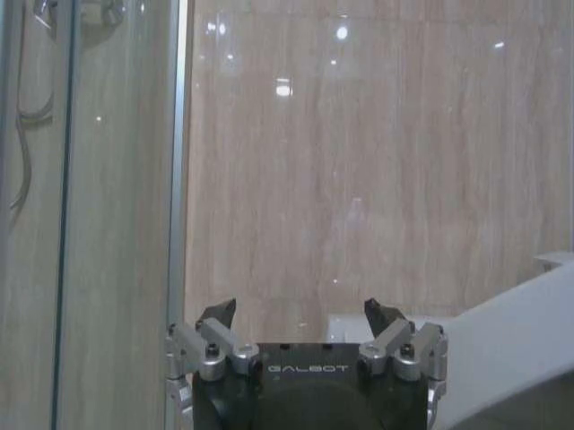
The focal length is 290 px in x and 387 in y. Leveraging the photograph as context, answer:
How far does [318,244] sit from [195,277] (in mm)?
320

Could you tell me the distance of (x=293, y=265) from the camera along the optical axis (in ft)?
2.477

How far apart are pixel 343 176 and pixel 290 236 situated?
18.7 centimetres

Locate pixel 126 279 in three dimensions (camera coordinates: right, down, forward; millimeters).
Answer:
(-371, 94, 669)

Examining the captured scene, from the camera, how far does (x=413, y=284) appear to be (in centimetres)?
76.3

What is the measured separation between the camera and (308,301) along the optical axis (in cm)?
74.9

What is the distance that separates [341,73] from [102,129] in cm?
62.6

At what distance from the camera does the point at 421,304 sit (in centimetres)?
75.9

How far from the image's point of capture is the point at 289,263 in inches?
29.71

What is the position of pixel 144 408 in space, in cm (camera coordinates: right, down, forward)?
(-32.4, 31.1, 66.3)

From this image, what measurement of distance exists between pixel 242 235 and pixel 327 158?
0.271 m

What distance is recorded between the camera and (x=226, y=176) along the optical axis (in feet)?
2.490

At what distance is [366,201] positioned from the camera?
2.548 feet

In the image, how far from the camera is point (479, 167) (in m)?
0.779

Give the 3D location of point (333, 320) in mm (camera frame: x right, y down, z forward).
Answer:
(98, 158, 644)

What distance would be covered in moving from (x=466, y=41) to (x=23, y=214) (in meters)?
1.200

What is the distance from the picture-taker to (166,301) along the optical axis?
2.274ft

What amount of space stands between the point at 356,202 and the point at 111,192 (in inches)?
24.02
